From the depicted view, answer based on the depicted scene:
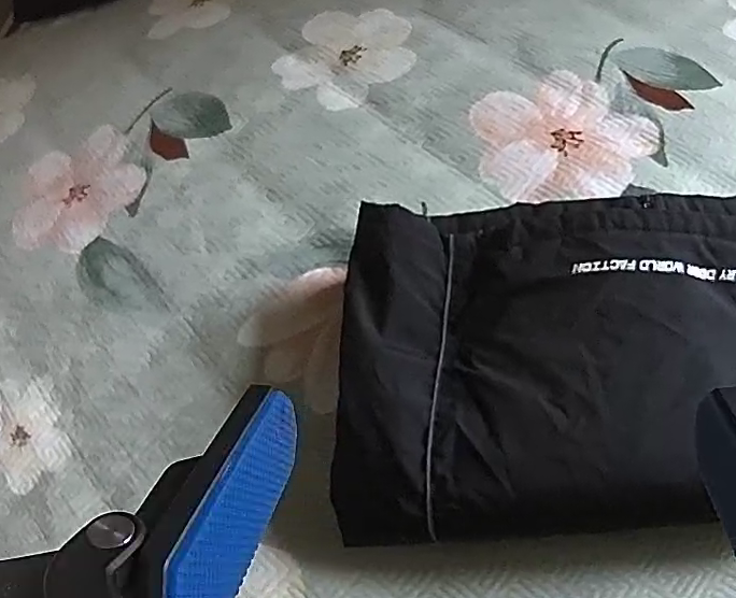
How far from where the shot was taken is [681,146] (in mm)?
655

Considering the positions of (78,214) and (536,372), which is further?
(78,214)

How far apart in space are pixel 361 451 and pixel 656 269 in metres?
0.270

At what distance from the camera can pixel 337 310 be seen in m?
0.637

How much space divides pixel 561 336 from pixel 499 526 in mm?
151

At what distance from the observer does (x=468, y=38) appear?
0.795 meters

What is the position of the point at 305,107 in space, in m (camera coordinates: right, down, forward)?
(-0.081, -0.230, 0.784)

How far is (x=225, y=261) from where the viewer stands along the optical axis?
2.281 ft

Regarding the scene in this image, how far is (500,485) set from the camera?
45.4cm

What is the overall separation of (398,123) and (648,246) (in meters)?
0.355

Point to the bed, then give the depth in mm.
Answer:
[408, 1], 848 mm

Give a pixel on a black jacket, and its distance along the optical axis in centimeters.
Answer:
(623, 367), 46.0 centimeters

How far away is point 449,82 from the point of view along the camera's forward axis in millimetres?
763

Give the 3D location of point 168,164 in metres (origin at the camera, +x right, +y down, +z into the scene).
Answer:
(-0.250, -0.157, 0.780)

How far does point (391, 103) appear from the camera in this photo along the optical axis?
762 mm

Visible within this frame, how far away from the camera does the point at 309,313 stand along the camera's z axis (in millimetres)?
645

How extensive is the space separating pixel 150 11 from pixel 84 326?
54.4cm

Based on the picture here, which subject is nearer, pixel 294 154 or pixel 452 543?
pixel 452 543
